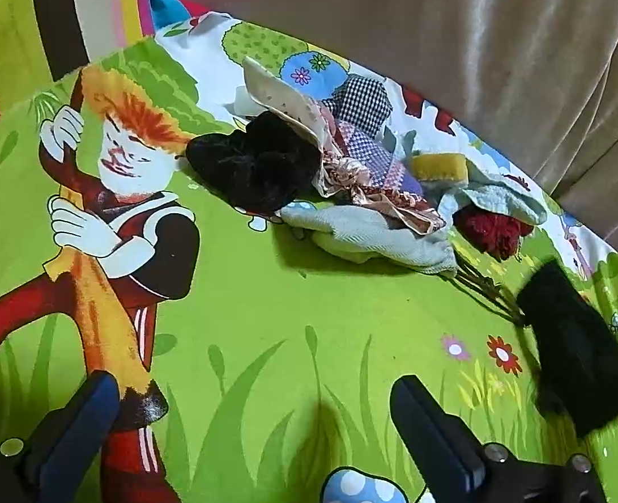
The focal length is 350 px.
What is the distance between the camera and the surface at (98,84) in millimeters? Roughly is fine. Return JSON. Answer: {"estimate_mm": 172}
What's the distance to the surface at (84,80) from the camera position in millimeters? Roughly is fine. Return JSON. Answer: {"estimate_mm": 155}
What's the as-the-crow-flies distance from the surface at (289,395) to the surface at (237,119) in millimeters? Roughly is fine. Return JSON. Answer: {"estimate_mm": 255}
